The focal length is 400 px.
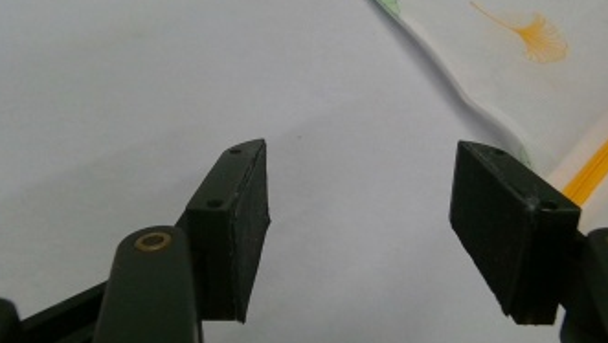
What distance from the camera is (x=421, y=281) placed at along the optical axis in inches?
6.46

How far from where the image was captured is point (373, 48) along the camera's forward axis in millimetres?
201

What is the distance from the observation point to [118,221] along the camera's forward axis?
14.6 cm

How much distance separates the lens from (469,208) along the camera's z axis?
0.09m

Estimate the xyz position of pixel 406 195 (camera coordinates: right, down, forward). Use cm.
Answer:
(4.6, 1.1, 17.6)

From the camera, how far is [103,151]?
15.3 cm

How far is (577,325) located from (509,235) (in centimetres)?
1.8

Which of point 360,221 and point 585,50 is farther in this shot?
point 585,50

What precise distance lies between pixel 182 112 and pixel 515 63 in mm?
184

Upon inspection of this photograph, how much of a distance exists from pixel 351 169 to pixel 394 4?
0.335 feet

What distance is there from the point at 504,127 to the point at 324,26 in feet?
0.35

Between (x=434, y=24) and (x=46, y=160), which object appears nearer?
(x=46, y=160)

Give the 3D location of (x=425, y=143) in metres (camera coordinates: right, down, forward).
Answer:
(0.058, -0.013, 0.188)

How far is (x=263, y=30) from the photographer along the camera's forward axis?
189 millimetres

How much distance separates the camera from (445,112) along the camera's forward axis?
19.7 centimetres

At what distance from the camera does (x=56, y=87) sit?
15.7 cm

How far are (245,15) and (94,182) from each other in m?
0.10

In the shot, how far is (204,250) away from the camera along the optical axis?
76 millimetres

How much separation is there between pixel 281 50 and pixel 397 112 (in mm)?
63

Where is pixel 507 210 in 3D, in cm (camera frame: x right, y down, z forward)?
(4.1, 0.8, 7.8)

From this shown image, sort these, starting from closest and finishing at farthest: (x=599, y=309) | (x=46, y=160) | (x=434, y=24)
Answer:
1. (x=599, y=309)
2. (x=46, y=160)
3. (x=434, y=24)

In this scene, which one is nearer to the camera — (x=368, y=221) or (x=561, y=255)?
(x=561, y=255)

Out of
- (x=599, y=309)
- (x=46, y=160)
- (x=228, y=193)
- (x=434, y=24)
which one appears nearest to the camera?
(x=599, y=309)
